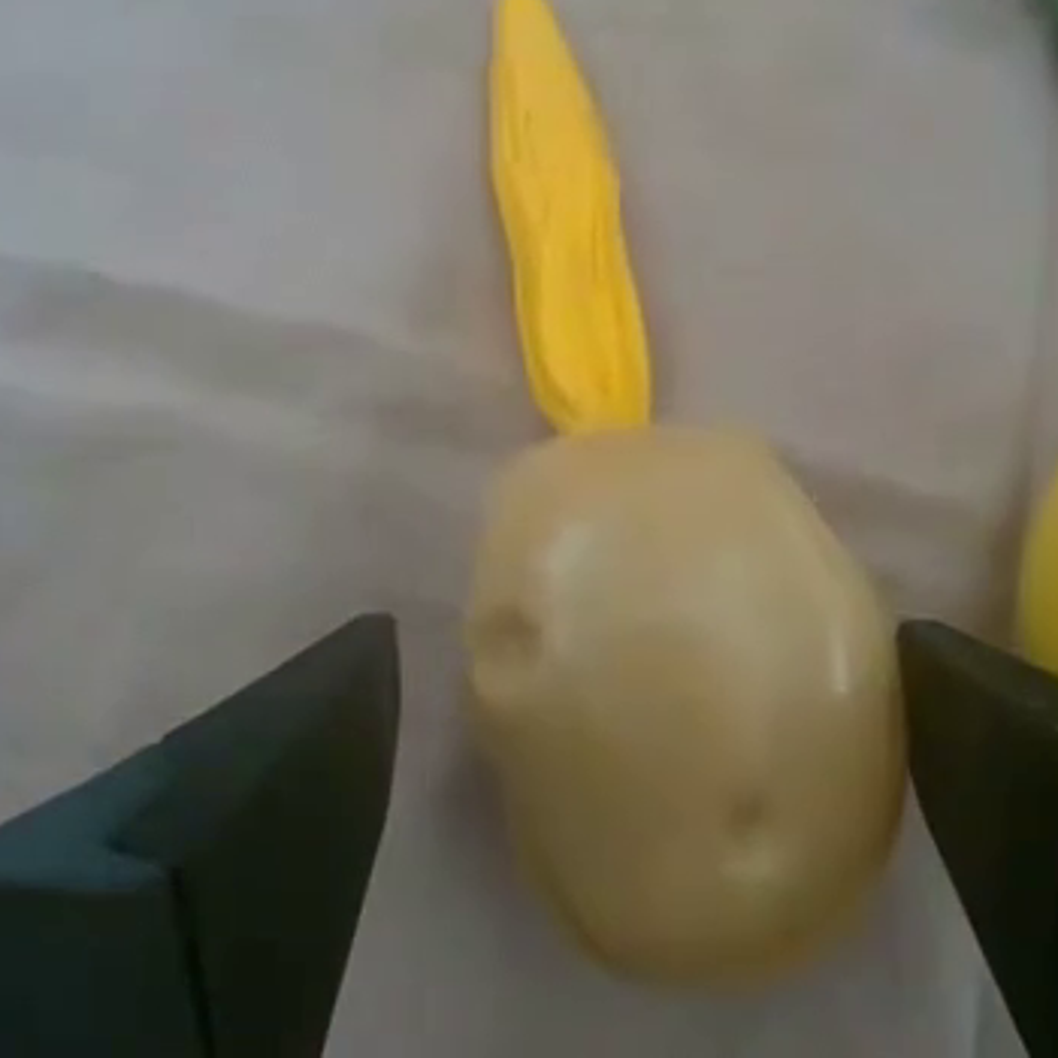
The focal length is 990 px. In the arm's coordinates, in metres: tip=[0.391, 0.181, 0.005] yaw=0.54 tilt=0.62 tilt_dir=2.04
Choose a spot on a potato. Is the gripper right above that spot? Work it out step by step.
Potato: at (684, 690)
Where the gripper would land: (659, 676)
Offset right in the image ≈ -0.001 m
Offset up in the image ≈ -0.003 m
Image right, in the arm's axes = (cos(yaw), sin(yaw)) = (cos(0.54), sin(0.54)) = (0.858, 0.514)
Image up, in the arm's axes = (-sin(yaw), cos(yaw)) = (-0.514, 0.858)
Move = offset right * image right + offset up * image up = -0.001 * (0.858, 0.514) + (-0.003) * (-0.514, 0.858) = (0.001, -0.003) m
Goal = tip + move = (0.391, 0.181) + (0.001, -0.003) = (0.392, 0.178) m
Length of the move = sqrt(0.001^2 + (-0.003)^2) = 0.003 m
Lined up (within 0.02 m)? 0.003 < 0.02, so yes
